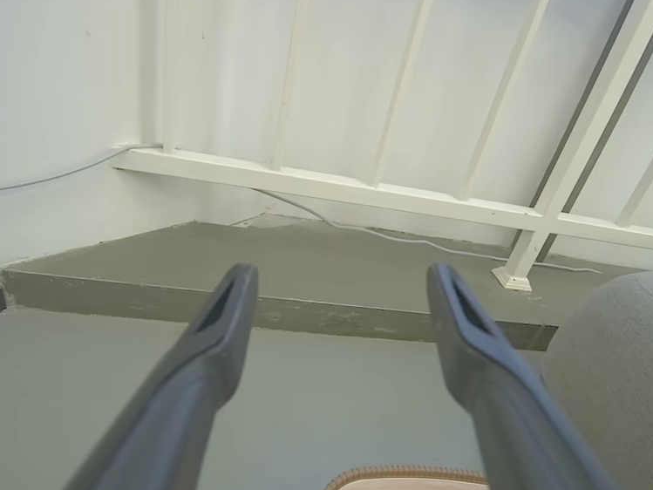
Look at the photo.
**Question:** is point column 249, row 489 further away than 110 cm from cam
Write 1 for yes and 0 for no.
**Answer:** 0

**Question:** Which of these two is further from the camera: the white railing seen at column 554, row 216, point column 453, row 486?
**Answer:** The white railing seen at column 554, row 216

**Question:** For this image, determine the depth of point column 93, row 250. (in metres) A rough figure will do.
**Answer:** 0.71 m

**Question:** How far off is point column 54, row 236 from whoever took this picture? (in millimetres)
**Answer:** 657 mm

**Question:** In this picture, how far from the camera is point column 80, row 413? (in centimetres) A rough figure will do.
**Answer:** 53 cm

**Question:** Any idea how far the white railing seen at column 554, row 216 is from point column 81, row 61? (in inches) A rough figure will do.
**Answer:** 33 in

